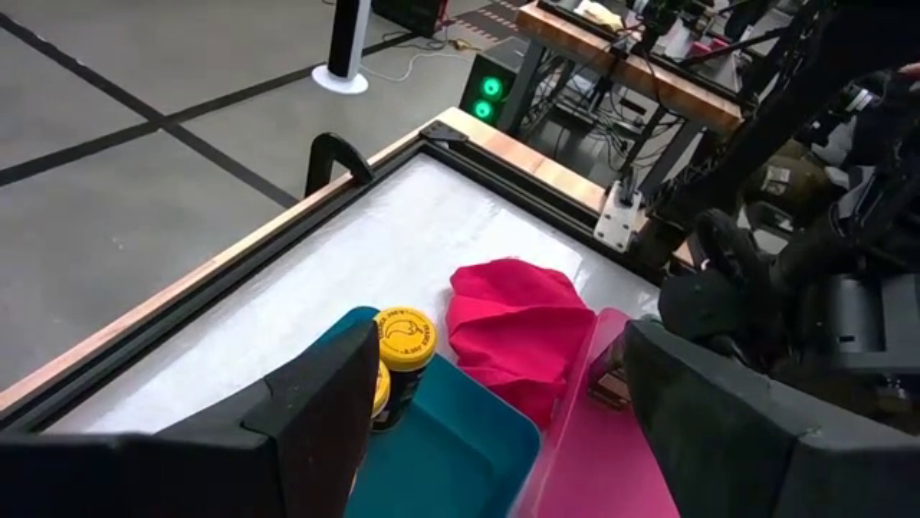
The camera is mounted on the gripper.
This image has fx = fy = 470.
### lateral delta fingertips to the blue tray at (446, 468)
left by 2.5cm

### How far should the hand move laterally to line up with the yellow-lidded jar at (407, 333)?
left by 5.0cm

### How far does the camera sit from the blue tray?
38.5cm

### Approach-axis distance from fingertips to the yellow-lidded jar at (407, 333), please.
19.8cm

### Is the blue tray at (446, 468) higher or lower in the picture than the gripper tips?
lower

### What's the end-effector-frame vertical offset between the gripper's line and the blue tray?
down by 23.6cm

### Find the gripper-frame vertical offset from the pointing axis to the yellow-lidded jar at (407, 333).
down by 10.4cm

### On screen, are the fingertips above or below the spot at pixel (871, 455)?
above

